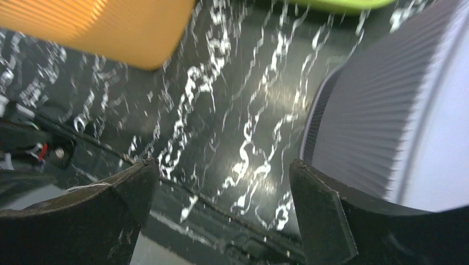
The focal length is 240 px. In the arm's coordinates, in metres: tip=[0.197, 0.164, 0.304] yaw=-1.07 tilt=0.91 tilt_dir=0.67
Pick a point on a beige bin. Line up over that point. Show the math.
Beige bin: at (129, 30)
Where the gripper would land: (264, 147)
Offset right in the image ≈ -0.167 m
Offset up in the image ≈ 0.166 m
Image right, in the arm's axes = (cos(yaw), sin(yaw)) = (cos(-1.07), sin(-1.07)) = (0.480, -0.877)
Image up, in the arm's axes = (-sin(yaw), cos(yaw)) = (0.877, 0.480)
Move = offset right * image right + offset up * image up = -0.167 * (0.480, -0.877) + 0.166 * (0.877, 0.480) = (0.065, 0.226) m
Target = tip + move = (0.197, 0.164) + (0.065, 0.226) = (0.262, 0.390) m
Distance to move = sqrt(0.065^2 + 0.226^2) = 0.235 m
Lined up before the move (within 0.02 m)? 0.235 >= 0.02, so no
